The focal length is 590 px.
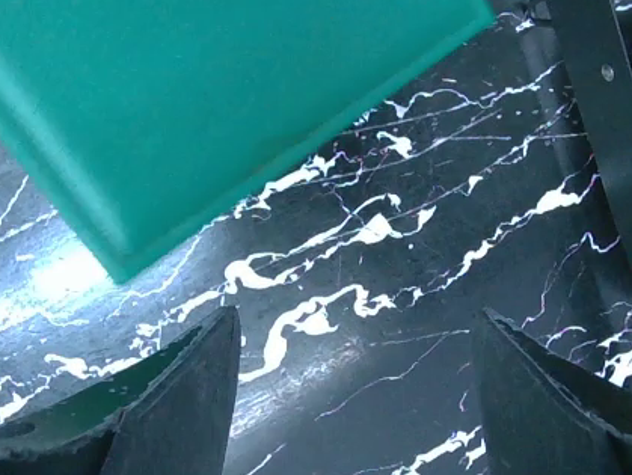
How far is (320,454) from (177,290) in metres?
0.130

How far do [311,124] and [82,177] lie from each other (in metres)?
0.085

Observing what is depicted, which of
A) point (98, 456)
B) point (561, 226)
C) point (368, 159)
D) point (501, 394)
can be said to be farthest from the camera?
point (561, 226)

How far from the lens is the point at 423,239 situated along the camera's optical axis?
1.089 ft

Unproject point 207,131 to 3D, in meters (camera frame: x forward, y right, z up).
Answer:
(0.221, -0.039, 0.039)

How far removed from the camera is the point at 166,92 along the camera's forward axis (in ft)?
0.710

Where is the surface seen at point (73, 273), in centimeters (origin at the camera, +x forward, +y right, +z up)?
(31.2, -12.4, -1.9)

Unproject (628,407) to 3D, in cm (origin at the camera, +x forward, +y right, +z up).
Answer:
(8.0, 4.4, -2.4)

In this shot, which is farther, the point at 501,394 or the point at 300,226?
the point at 300,226

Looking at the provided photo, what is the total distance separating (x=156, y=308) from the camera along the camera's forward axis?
1.052 ft

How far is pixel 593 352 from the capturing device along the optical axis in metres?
0.361

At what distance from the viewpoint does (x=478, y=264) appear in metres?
0.339

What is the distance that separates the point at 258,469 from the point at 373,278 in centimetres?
13.1

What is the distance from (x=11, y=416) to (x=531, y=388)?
0.309 m

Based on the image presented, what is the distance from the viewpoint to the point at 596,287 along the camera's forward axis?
1.157 feet

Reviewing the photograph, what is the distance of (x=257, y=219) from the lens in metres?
0.318

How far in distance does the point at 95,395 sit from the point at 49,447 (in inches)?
0.96

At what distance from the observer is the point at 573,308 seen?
353mm

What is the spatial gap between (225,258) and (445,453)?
18.2 cm

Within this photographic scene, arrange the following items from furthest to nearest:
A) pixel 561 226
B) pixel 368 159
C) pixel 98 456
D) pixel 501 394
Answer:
pixel 561 226 → pixel 368 159 → pixel 501 394 → pixel 98 456

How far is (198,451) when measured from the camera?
11.0 centimetres

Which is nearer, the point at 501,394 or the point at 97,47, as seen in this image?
the point at 501,394

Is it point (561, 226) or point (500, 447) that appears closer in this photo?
point (500, 447)
